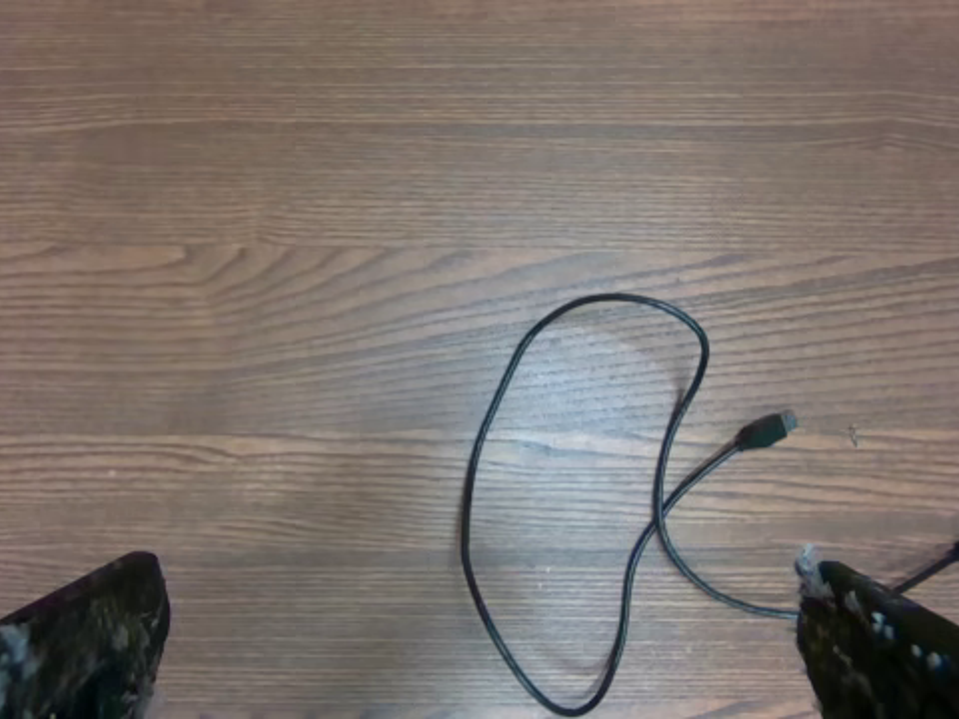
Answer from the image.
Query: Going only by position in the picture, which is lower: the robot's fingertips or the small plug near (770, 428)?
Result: the robot's fingertips
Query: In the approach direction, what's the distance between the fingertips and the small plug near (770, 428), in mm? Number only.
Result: 284
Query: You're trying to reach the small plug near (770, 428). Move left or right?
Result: right
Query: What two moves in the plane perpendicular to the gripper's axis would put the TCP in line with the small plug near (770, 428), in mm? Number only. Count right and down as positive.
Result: [180, 149]
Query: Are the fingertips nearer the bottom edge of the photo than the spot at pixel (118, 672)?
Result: no
